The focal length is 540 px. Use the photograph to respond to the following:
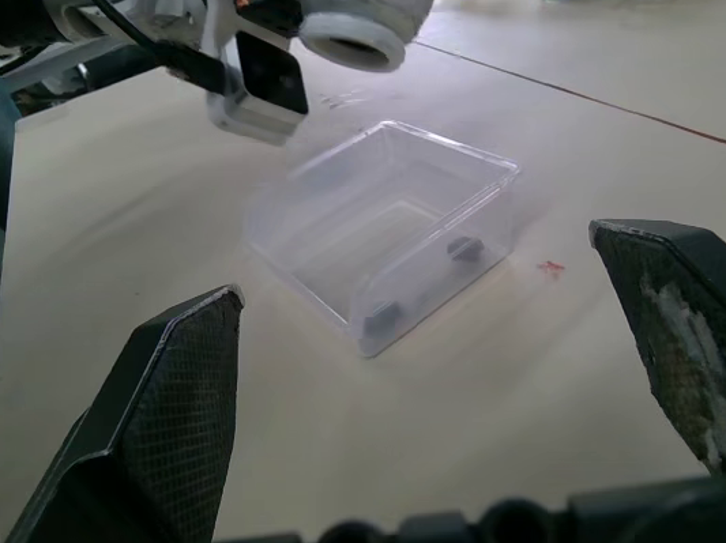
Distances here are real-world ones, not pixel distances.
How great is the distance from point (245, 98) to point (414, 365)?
0.481ft

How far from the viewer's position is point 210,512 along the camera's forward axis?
75 mm

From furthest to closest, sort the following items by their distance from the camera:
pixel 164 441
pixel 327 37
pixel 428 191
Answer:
pixel 428 191, pixel 327 37, pixel 164 441

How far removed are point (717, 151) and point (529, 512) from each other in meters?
0.291

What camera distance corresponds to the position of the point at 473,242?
248 millimetres

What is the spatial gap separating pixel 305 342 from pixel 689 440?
0.178m

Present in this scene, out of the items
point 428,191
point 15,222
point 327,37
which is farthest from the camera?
point 15,222

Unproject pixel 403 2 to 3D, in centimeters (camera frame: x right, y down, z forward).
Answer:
(1.6, -10.7, 20.7)

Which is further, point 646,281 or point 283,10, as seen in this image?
point 283,10

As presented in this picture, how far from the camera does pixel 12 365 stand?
27.9cm

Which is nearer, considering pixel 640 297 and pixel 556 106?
pixel 640 297

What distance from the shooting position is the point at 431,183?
301 millimetres

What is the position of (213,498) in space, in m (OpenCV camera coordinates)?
(-0.021, 0.032, 0.076)

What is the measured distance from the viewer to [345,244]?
0.926ft

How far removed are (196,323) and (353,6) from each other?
0.166 m

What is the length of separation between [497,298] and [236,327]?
153 mm

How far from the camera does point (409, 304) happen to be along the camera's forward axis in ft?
0.755

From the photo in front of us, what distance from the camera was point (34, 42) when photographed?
306mm

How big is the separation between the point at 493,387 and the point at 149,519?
0.153 m

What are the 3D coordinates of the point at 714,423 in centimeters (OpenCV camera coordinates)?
(4.5, 1.9, 6.7)

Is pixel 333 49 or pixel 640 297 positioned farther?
pixel 333 49

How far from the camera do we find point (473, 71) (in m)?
0.425

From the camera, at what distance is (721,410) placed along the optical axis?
6.6 centimetres
